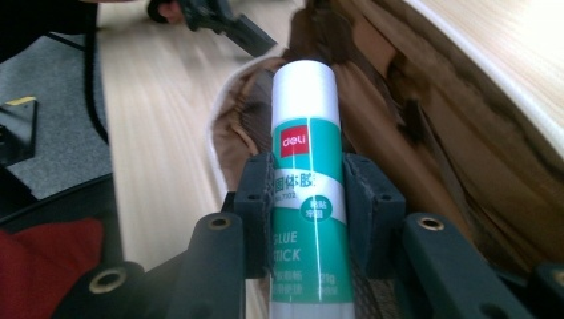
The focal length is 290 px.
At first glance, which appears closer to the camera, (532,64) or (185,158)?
(185,158)

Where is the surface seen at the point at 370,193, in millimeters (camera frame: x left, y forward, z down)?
(-24, 79, 9)

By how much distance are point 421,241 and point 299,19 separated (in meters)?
0.17

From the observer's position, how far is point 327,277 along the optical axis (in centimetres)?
8.1

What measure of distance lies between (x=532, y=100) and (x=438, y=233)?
0.23 meters

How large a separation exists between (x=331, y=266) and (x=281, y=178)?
0.03 m

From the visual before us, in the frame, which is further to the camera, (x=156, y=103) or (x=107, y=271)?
(x=156, y=103)

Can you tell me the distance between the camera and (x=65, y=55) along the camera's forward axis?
1.40 metres

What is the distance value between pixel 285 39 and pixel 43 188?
1.16 metres

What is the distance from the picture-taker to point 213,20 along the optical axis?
0.737ft

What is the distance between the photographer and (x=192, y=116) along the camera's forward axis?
0.24 m

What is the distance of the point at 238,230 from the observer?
0.07 m

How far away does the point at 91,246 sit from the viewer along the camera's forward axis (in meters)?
0.25

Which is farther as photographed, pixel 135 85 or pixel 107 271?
pixel 135 85

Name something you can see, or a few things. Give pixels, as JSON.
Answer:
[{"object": "open brown pencil case", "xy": [426, 113]}]

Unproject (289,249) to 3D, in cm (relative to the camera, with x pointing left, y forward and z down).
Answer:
(-0.2, 8.6, 2.7)

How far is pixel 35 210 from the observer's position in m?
0.33

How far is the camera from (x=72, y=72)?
4.366ft
